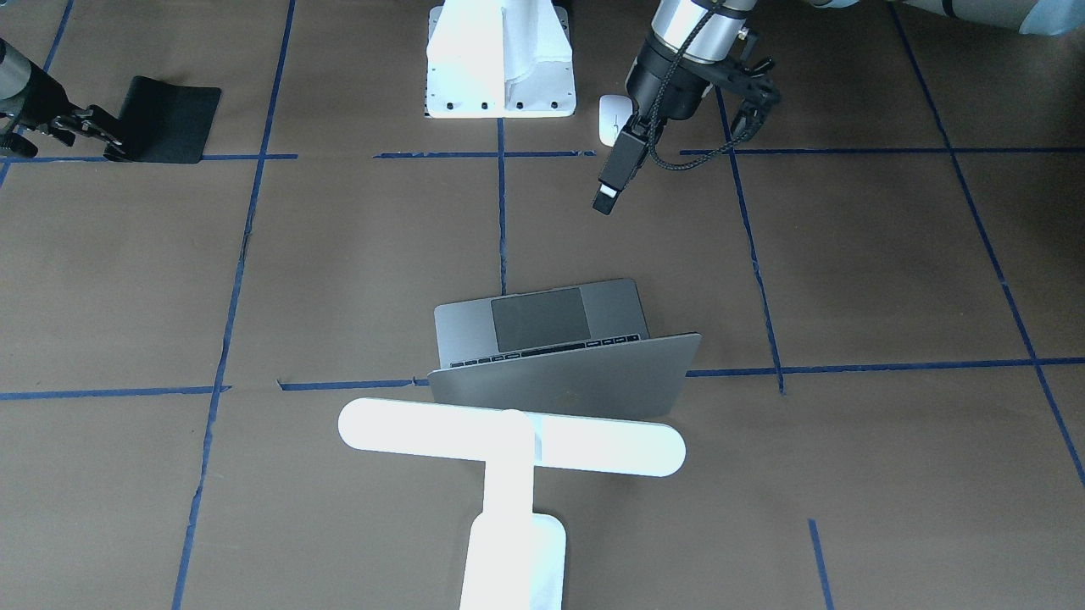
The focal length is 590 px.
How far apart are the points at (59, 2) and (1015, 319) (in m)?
1.746
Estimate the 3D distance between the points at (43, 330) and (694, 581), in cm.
96.1
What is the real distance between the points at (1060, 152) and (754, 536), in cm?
93.8
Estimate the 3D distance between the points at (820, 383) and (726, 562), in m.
0.293
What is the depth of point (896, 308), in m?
0.914
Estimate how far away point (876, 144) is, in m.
1.041
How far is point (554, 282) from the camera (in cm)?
90.2
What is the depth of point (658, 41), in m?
0.524
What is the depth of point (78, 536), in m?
0.731
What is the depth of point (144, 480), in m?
0.758
